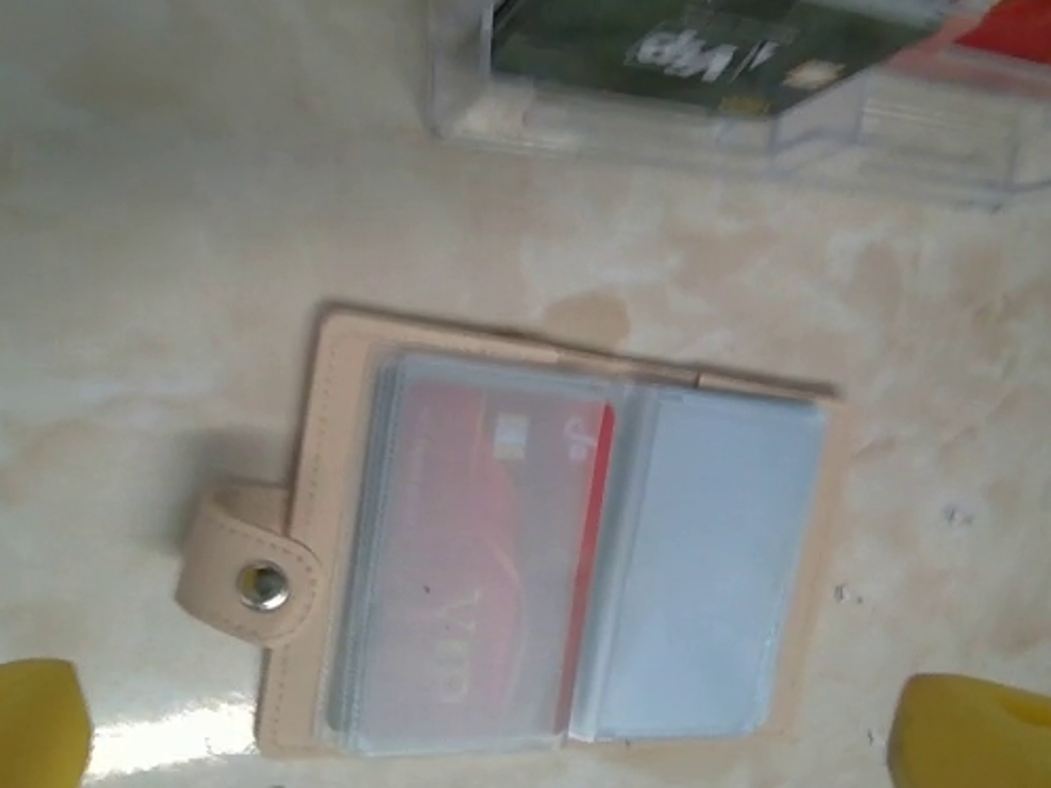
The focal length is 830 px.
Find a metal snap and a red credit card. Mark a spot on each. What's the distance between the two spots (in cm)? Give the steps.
Metal snap: pixel (260, 584), depth ≈ 16.3 cm
Red credit card: pixel (493, 473), depth ≈ 19.8 cm
Gap in the image plane ≈ 5.0 cm
Depth gap = 19.8 - 16.3 = 3.5 cm
Total distance = sqrt(gap in the image plane^2 + depth gap^2) = sqrt(5.0^2 + 3.5^2) = 6.1 cm
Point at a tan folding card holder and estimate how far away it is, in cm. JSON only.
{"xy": [298, 569], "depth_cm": 16.4}
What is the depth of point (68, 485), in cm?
16.9
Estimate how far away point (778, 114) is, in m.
0.214
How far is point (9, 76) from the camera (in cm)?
15.6
